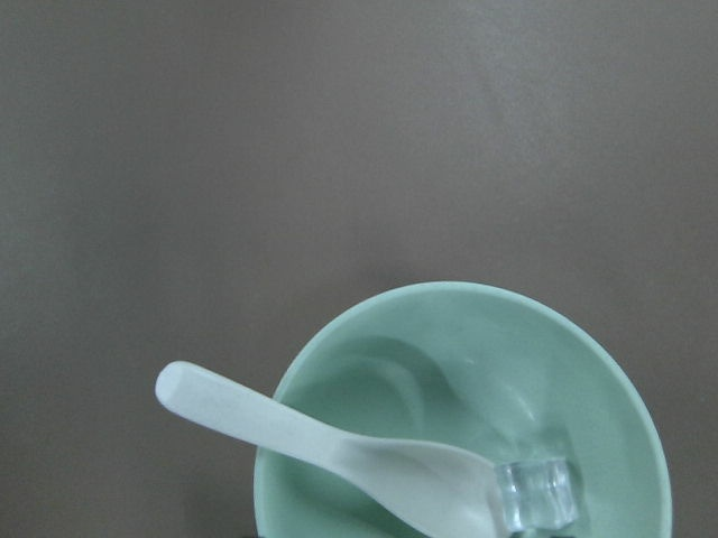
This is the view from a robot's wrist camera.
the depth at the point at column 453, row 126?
Roughly 0.261m.

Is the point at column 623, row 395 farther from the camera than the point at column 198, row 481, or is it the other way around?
The point at column 198, row 481.

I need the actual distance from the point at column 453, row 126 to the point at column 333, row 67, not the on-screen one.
Roughly 0.074m.

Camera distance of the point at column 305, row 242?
Roughly 0.257m.

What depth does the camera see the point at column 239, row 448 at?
Roughly 0.236m.

